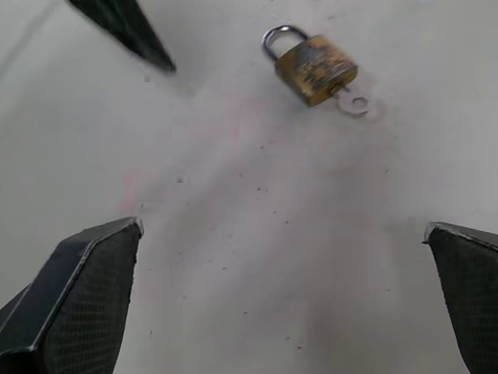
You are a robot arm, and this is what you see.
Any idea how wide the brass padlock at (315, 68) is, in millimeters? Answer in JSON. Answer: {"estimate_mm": 20}
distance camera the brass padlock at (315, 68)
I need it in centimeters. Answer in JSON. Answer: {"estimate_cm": 13.9}
